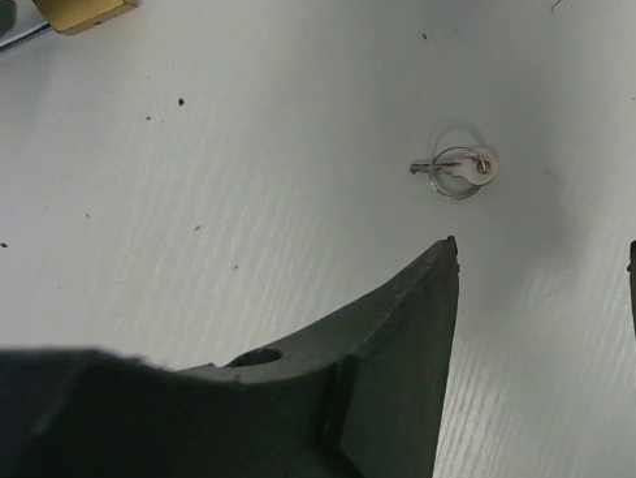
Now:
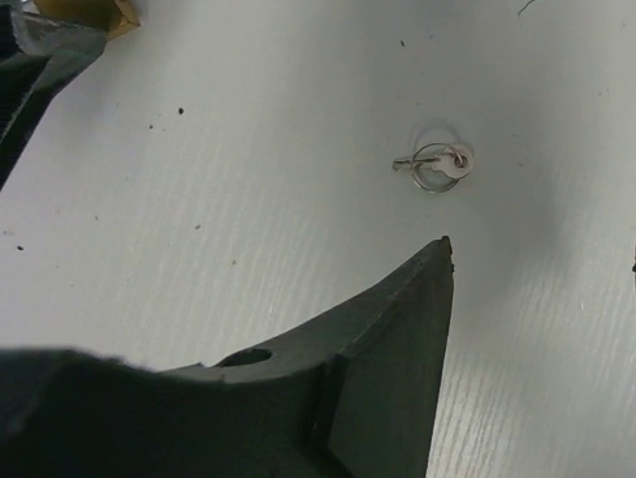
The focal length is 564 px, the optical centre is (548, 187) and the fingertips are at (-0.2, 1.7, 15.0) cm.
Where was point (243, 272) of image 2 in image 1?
[246, 278]
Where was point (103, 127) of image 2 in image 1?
[94, 116]
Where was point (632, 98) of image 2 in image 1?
out of view
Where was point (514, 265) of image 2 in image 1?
[525, 269]
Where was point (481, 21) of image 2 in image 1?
[510, 15]
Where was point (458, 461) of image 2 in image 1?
[463, 461]
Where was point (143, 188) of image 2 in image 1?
[139, 184]
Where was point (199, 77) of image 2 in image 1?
[201, 65]
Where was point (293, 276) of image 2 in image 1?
[299, 283]
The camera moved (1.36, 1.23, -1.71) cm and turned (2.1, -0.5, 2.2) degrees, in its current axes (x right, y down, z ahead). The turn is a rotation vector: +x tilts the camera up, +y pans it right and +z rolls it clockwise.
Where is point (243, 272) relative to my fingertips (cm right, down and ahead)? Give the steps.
Match in image 1: (246, 278)
Lens distortion: small
Without the rotation = (246, 278) rotated by (-2.1, 0.5, -2.2) degrees = (254, 310)
Disparity in y = 310 - 272 = 38 px
Pixels from centre = 310 - 187 = 123 px
Depth = (focal length · move down - pixels from centre · move ahead) / disparity = (564 · 1.23 - 123 · (-1.71)) / 38 = (693.72 - (-210.33)) / 38 = 904.05 / 38 = 23.8 cm
Right of the camera = (x - centre x) · depth / focal length = (243 - 548) · 23.8 / 564 = -12.9 cm
Down from the camera = (y - centre y) · depth / focal length = (272 - 187) · 23.8 / 564 = 3.6 cm
From the fingertips = (right, down, depth) - fingertips = (-12.9, 3.6, 23.8) - (-0.2, 1.7, 15.0) = (-12.7, 1.9, 8.8) cm
Is that point where the fingertips would close? no
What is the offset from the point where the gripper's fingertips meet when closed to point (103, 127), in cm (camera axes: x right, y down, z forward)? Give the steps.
Match in image 1: (94, 116)
Lens distortion: small
Without the rotation = (94, 116) rotated by (-2.1, 0.5, -2.2) degrees = (102, 155)
Disparity in y = 155 - 127 = 28 px
Pixels from centre = 155 - 187 = -32 px
Depth = (focal length · move down - pixels from centre · move ahead) / disparity = (564 · 1.23 - (-32) · (-1.71)) / 28 = (693.72 - 54.72) / 28 = 639 / 28 = 22.8 cm
Right of the camera ≈ -18.2 cm
Down from the camera ≈ -2.4 cm
From the fingertips = (right, down, depth) - fingertips = (-18.2, -2.4, 22.8) - (-0.2, 1.7, 15.0) = (-18.0, -4.1, 7.8) cm
Is that point where the fingertips would close? no
